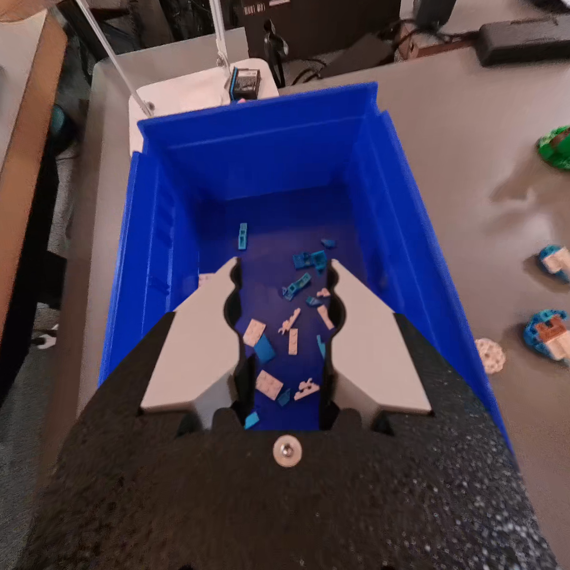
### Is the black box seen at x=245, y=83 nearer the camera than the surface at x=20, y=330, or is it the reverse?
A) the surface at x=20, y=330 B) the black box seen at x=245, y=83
A

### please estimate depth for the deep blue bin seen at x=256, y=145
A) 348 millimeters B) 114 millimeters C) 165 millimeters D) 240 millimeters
D

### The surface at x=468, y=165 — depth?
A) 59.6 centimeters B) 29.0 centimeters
B

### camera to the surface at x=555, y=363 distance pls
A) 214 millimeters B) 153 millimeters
A

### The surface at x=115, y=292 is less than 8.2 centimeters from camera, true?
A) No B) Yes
A

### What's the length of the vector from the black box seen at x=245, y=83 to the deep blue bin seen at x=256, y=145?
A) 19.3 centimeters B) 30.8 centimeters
A

